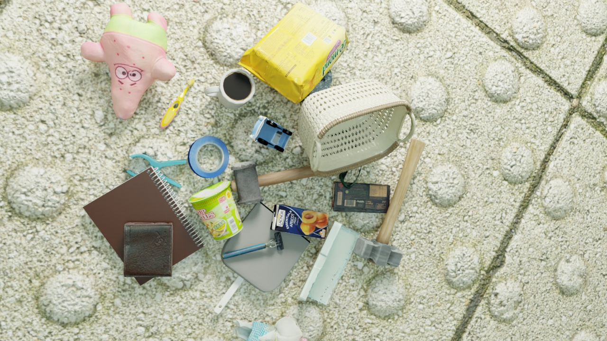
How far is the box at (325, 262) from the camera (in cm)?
104.1
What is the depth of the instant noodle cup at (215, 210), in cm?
96.1
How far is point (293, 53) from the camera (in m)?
0.921
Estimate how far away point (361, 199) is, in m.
1.075
